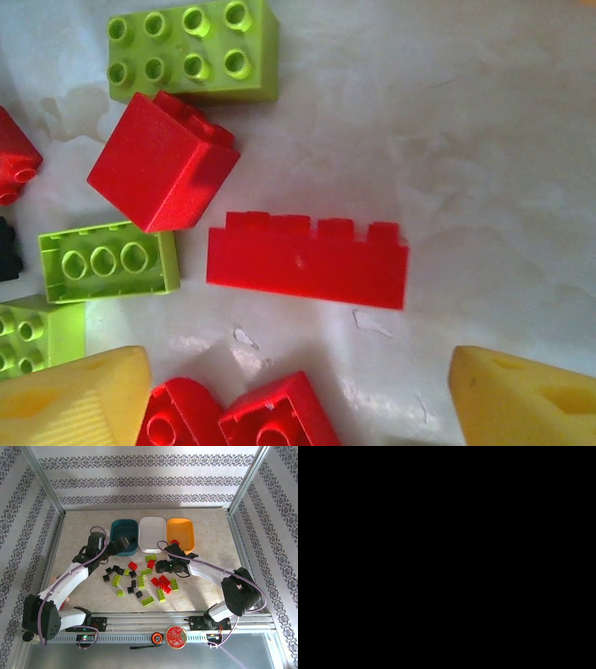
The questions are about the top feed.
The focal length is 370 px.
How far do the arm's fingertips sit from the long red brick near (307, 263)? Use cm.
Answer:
3
